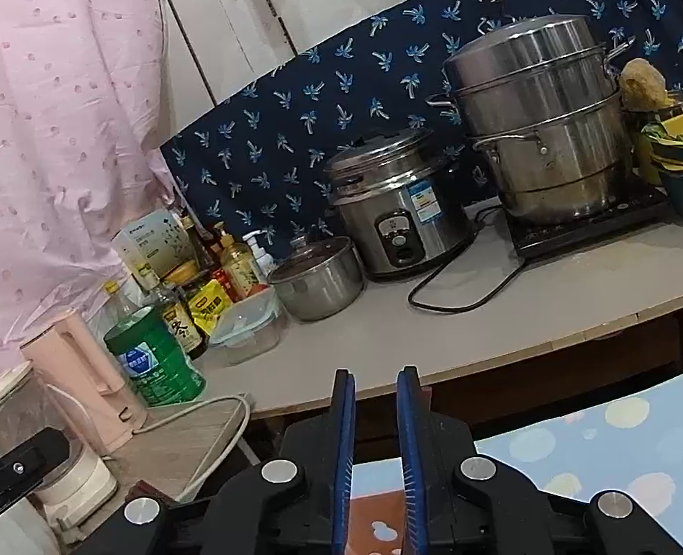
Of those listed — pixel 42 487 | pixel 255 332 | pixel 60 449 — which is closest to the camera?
pixel 60 449

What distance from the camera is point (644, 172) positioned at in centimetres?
67.7

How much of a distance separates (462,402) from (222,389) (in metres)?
0.431

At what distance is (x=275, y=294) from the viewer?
0.940 m

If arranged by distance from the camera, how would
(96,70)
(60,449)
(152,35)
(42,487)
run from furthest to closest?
(152,35)
(96,70)
(42,487)
(60,449)

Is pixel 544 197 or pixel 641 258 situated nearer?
pixel 641 258

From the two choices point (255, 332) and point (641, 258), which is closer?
point (641, 258)

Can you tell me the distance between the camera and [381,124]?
102.6 centimetres

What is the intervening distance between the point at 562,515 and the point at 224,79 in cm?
133.0

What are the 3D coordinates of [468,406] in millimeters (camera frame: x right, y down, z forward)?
(204, 210, 681)

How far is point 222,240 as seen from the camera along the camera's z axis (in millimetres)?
1074

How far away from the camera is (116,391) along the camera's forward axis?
654mm

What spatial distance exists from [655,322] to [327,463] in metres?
0.674

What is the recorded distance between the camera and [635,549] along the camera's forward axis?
4.8 centimetres

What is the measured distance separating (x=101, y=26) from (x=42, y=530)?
1172 millimetres

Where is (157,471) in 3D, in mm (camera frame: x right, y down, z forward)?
(-270, 280, 565)

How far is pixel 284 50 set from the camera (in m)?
1.105

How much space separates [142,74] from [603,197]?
46.61 inches

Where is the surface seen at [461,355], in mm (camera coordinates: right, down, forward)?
(157, 103, 568)

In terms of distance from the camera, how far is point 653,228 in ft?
1.974

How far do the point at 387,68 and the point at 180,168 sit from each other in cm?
65.9

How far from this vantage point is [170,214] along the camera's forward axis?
4.049 feet

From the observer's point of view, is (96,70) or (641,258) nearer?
(641,258)
